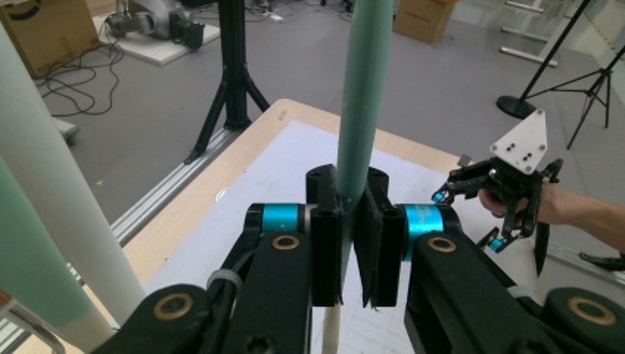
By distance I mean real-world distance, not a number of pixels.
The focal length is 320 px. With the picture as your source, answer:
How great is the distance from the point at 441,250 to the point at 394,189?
1.765 ft

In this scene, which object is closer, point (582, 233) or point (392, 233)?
point (392, 233)

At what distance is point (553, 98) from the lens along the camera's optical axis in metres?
2.401

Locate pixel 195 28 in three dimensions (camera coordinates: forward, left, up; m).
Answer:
(2.123, 0.779, 0.982)

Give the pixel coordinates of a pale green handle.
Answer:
(364,89)

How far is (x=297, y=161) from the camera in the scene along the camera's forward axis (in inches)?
24.14

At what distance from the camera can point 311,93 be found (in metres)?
2.022

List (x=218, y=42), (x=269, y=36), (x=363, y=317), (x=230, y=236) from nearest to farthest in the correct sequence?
1. (x=363, y=317)
2. (x=230, y=236)
3. (x=218, y=42)
4. (x=269, y=36)

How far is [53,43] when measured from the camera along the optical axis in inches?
70.85

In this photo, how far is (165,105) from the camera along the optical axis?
1.743 meters

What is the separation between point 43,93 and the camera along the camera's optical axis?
5.521 ft

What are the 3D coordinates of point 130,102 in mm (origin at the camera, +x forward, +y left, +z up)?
(1725, 986, 397)

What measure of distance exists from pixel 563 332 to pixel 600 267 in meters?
1.738

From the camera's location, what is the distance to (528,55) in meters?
2.925

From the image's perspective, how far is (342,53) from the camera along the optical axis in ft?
8.233

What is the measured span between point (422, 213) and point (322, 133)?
0.613 meters

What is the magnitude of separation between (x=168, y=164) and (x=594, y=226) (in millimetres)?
1438

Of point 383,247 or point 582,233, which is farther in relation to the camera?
point 582,233
